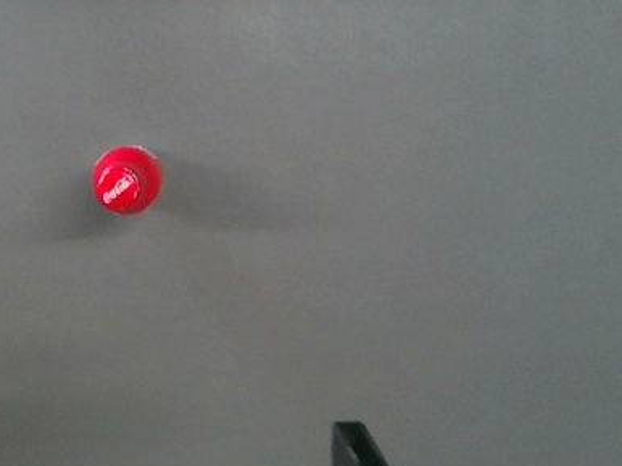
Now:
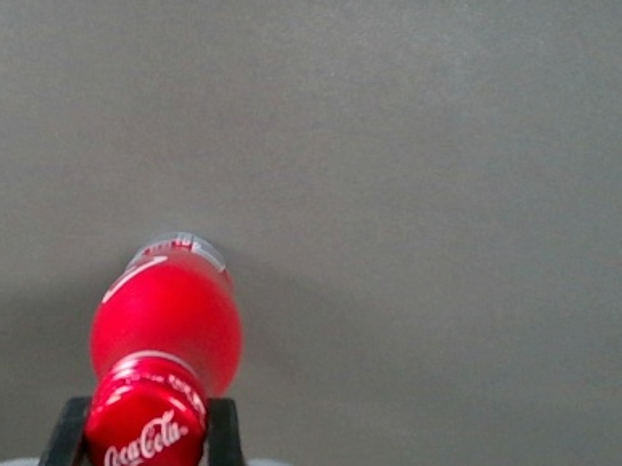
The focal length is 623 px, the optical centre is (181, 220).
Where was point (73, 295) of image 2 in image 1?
[76, 187]
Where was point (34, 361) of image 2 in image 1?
[58, 227]
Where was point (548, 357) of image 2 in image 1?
[342, 193]
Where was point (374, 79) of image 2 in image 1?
[228, 49]
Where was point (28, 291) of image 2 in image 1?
[51, 187]
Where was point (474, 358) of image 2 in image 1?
[302, 198]
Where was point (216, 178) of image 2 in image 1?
[148, 112]
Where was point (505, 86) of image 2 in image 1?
[300, 46]
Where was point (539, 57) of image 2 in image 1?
[316, 28]
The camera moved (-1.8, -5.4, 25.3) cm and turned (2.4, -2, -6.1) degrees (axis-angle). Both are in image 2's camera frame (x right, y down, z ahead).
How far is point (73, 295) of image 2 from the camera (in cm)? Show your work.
In image 1: (76, 187)
Lens distortion: small
Corrected for the turn = (76, 187) rotated by (-2.4, 2, 6.1) degrees = (101, 203)
Parallax in y = 203 - 295 = -92 px
Pixels from centre = 203 - 220 = -17 px
Depth = (focal length * move down - pixels from centre * move ahead) / parallax = (623 * (-5.4) - (-17) * 25.3) / (-92) = (-3364.2 - (-430.1)) / (-92) = -2934.1 / (-92) = 31.9 cm
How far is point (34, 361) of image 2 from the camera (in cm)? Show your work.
In image 1: (58, 227)
Lens distortion: small
Corrected for the turn = (58, 227) rotated by (-2.4, 2, 6.1) degrees = (79, 241)
Parallax in y = 241 - 361 = -120 px
Pixels from centre = 241 - 220 = 21 px
Depth = (focal length * move down - pixels from centre * move ahead) / parallax = (623 * (-5.4) - 21 * 25.3) / (-120) = (-3364.2 - 531.3) / (-120) = -3895.5 / (-120) = 32.5 cm
